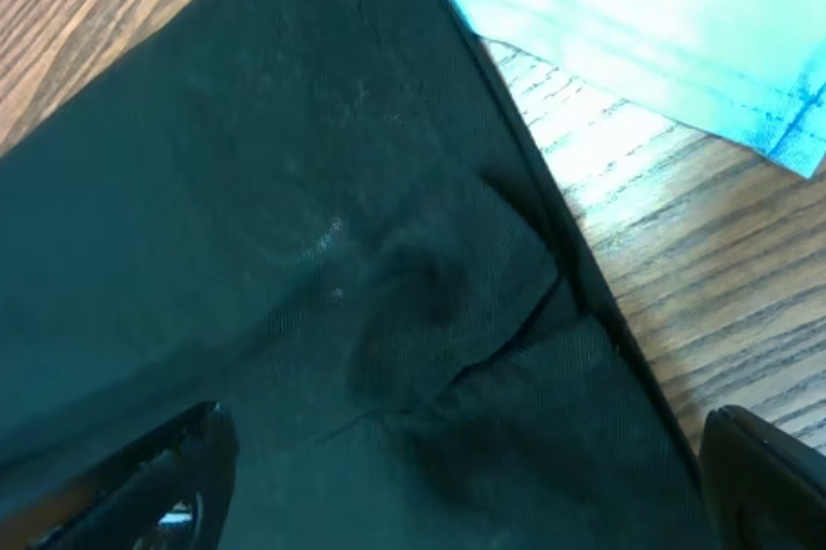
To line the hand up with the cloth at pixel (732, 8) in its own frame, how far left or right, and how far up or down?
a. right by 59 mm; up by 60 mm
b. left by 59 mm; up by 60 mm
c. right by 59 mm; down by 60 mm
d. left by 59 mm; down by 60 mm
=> a
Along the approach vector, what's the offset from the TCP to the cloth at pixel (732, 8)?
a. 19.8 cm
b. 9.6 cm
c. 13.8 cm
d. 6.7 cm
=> d
